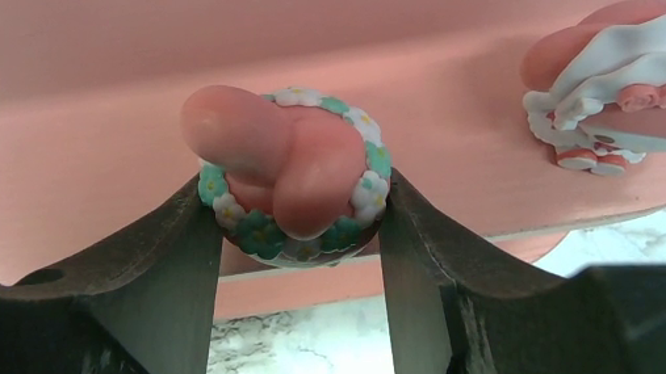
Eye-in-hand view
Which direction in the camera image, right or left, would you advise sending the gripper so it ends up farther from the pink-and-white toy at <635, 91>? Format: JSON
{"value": "left"}

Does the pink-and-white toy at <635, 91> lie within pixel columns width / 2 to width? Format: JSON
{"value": "yes"}

